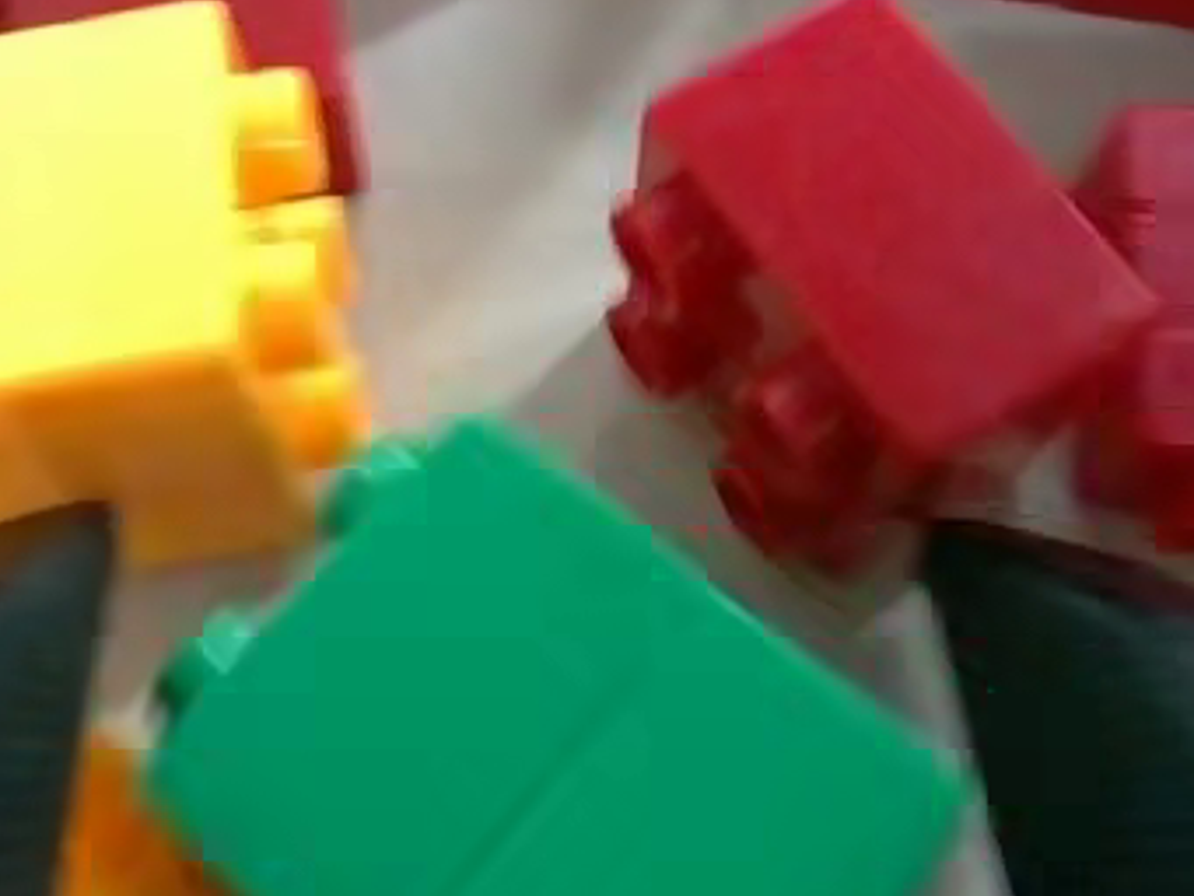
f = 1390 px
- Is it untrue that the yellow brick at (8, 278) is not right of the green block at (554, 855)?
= no
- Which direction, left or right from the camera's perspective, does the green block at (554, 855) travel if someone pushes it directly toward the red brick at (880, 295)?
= right
